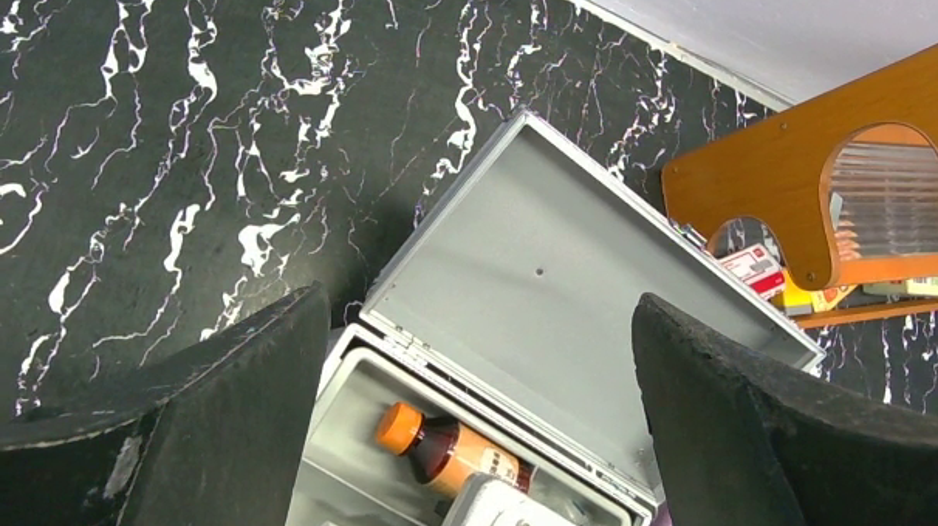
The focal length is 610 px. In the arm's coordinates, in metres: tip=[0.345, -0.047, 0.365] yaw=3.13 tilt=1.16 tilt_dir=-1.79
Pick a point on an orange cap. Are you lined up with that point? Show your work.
Orange cap: at (400, 423)
Spot straight below the gripper: (285, 348)
Gap right in the image: about 0.056 m
Gap up in the image: about -0.046 m
Image right, in the arm's axes = (cos(yaw), sin(yaw)) = (cos(3.13), sin(3.13)) = (-1.000, 0.012)
Image up, in the arm's axes = (-sin(yaw), cos(yaw)) = (-0.012, -1.000)
Move = gap right * image right + gap up * image up = 0.056 * (-1.000, 0.012) + (-0.046) * (-0.012, -1.000) = (-0.055, 0.047) m
New position = tip + move = (0.345, -0.047) + (-0.055, 0.047) = (0.290, 0.000) m
Distance to move = sqrt((-0.055)^2 + 0.047^2) = 0.072 m
Lined up (within 0.02 m)? 0.072 >= 0.02, so no
